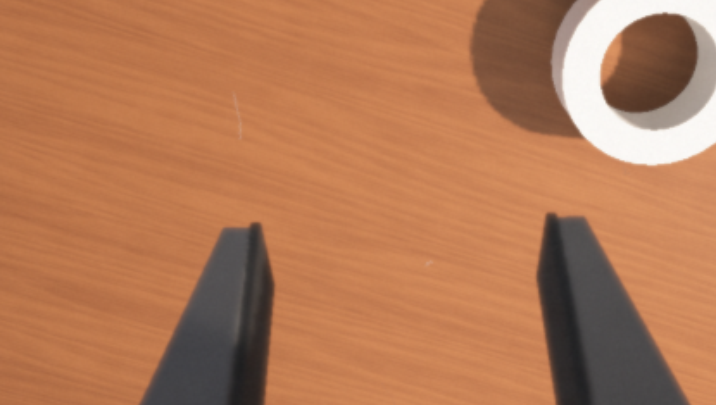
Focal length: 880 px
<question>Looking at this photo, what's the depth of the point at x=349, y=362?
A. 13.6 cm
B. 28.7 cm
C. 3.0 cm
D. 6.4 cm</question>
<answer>B. 28.7 cm</answer>
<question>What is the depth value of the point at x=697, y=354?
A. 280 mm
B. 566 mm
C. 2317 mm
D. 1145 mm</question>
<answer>A. 280 mm</answer>
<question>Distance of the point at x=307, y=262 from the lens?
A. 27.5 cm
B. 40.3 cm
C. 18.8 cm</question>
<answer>A. 27.5 cm</answer>
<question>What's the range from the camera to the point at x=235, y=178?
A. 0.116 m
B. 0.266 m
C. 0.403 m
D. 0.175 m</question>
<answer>B. 0.266 m</answer>
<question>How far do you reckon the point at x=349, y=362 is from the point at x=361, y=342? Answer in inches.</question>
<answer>0.3 in</answer>
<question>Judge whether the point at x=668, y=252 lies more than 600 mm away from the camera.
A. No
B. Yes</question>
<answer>A. No</answer>
